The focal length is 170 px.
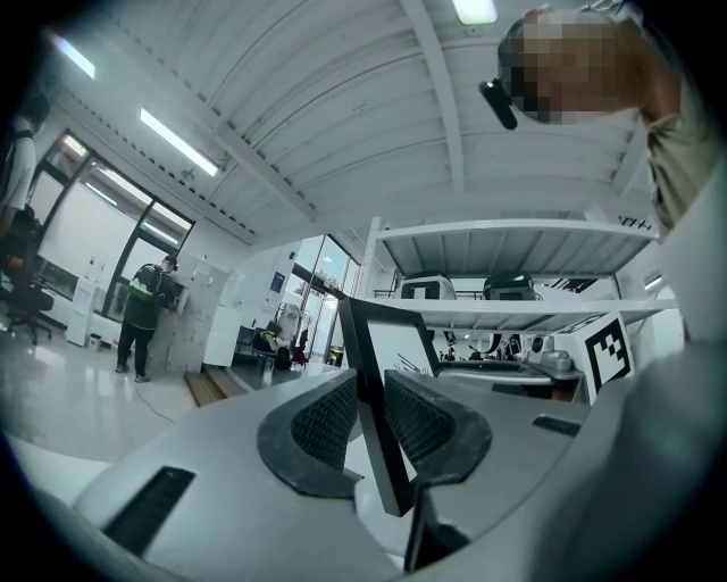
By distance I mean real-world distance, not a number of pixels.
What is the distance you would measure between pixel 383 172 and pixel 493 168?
114.0 cm

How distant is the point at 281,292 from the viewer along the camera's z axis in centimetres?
405.6

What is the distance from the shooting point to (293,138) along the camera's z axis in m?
1.337

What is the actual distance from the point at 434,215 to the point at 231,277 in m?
3.476

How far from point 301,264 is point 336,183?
3.471 m

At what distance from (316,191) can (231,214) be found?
6.924ft

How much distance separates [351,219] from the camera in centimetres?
215.5

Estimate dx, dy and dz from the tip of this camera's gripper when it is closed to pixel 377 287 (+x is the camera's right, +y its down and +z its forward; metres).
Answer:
(0.473, -0.178, 8.546)

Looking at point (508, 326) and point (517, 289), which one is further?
point (508, 326)

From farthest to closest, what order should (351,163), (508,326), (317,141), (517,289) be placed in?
1. (351,163)
2. (317,141)
3. (508,326)
4. (517,289)

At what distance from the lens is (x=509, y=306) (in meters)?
0.576

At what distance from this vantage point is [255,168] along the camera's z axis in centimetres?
150.4

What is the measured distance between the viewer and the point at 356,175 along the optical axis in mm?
1740

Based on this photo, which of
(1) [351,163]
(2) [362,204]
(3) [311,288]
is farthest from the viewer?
(3) [311,288]

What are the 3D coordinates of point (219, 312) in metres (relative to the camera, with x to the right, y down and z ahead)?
(-2.561, 0.390, 2.419)

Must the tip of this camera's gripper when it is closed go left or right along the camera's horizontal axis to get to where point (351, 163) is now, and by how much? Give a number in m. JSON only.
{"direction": "left", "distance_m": 0.186}

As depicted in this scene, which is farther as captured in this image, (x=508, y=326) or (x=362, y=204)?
(x=362, y=204)

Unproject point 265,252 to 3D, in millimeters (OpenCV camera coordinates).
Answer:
(-2414, -859, 3642)

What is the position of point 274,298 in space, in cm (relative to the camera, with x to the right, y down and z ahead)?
(-227.4, 21.7, 386.4)

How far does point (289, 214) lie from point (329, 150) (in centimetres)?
143.9

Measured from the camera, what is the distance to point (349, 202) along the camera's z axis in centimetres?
216.6

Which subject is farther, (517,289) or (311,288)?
(311,288)

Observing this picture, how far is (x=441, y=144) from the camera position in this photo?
1.222m

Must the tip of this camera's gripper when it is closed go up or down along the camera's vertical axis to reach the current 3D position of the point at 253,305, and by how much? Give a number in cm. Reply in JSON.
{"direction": "down", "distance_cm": 29.2}

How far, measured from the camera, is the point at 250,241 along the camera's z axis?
3239mm

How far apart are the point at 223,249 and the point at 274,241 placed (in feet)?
3.673

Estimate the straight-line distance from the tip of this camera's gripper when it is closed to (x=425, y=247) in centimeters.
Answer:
109.0
